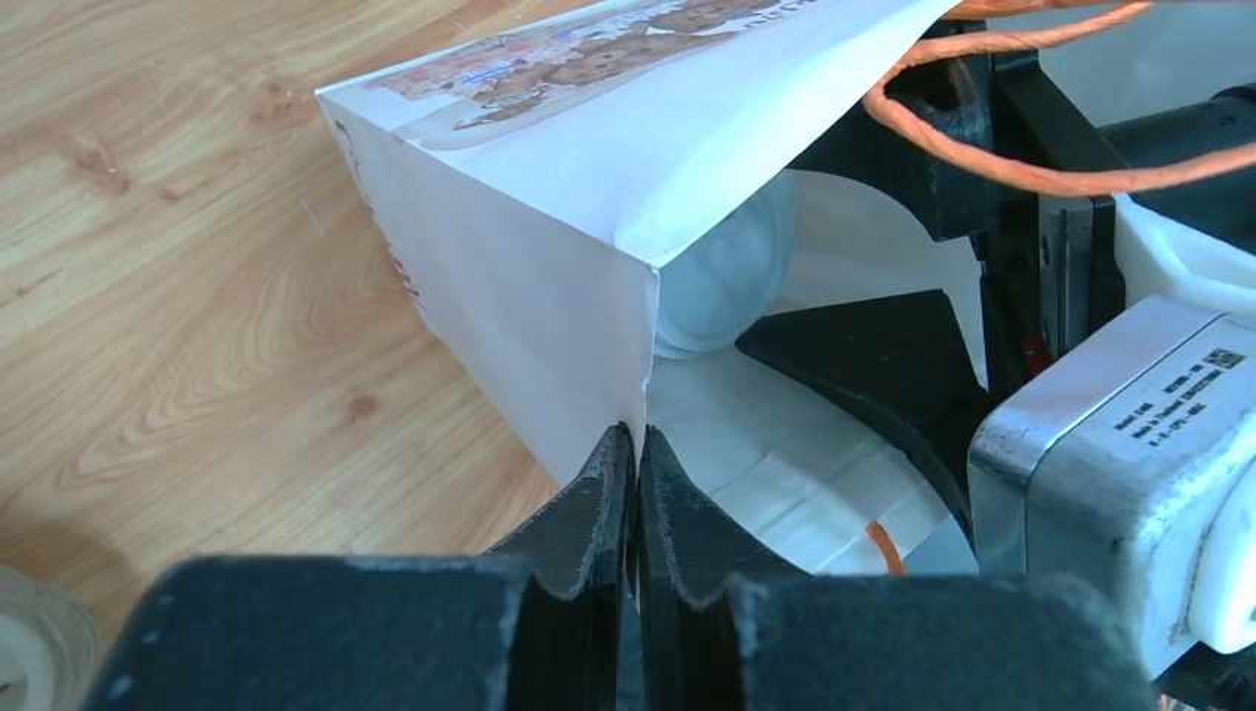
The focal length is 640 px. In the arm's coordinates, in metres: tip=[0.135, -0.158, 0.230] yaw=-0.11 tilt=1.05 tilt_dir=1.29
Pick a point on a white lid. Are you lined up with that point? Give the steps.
White lid: pixel (722, 280)
Where the gripper would land if lowered vertically: (517, 443)
Gap right in the picture: about 0.055 m
Gap up in the picture: about 0.061 m
Picture right, in the arm's axes = (cos(yaw), sin(yaw)) = (cos(-0.11), sin(-0.11)) = (0.994, -0.110)
Picture up, in the arm's axes = (-sin(yaw), cos(yaw)) = (0.110, 0.994)
Move = gap right * picture right + gap up * picture up = 0.055 * (0.994, -0.110) + 0.061 * (0.110, 0.994) = (0.061, 0.055) m
Goal = tip + move = (0.135, -0.158) + (0.061, 0.055) = (0.196, -0.103) m
Length of the move = sqrt(0.061^2 + 0.055^2) = 0.082 m
Lined up (within 0.02 m)? 0.082 >= 0.02, so no
